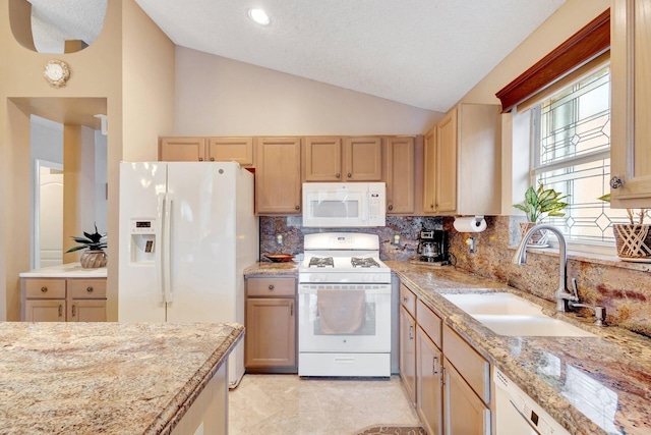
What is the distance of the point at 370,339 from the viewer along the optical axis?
239 centimetres

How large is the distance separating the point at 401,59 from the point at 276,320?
229cm

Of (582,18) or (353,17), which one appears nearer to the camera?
(582,18)

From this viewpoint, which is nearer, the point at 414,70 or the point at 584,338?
the point at 584,338

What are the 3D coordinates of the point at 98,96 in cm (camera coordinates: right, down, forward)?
(-181, -96, 239)

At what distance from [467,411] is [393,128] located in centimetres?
249

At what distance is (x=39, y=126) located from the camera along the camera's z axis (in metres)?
3.99

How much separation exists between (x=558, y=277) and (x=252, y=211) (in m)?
2.27

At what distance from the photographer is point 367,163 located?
2814mm

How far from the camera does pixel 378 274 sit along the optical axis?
2.40 meters

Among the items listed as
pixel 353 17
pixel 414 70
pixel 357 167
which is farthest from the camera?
pixel 357 167

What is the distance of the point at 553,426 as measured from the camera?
0.69 m

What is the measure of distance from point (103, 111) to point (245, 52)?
4.50 feet

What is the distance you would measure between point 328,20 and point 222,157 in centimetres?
149

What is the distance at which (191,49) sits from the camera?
310 cm

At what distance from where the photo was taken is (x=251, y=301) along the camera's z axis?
8.18ft

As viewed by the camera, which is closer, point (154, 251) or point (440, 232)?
point (154, 251)

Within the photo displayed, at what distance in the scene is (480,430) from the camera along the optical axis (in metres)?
1.07

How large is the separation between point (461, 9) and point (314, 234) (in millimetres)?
2090

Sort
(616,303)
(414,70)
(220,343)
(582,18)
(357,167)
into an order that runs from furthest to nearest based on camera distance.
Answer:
(357,167)
(414,70)
(582,18)
(616,303)
(220,343)

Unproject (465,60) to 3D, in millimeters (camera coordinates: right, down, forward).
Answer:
(967, -1083, 2070)

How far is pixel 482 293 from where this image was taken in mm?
1727

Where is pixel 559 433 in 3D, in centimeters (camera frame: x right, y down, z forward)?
(52, 48, 66)
